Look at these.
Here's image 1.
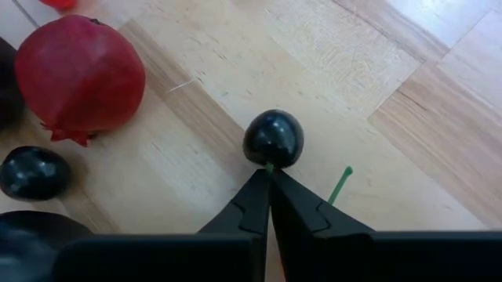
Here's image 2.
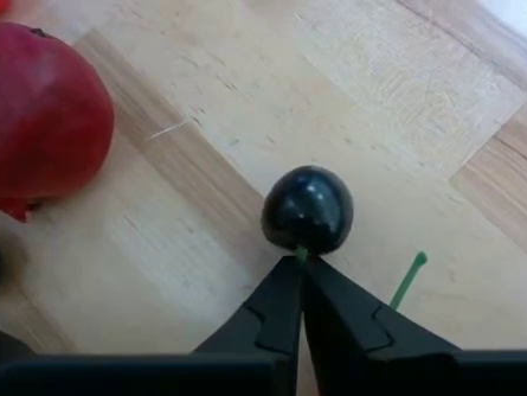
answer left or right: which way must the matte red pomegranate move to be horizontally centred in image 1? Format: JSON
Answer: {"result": "right"}
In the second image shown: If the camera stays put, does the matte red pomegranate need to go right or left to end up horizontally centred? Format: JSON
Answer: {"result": "right"}
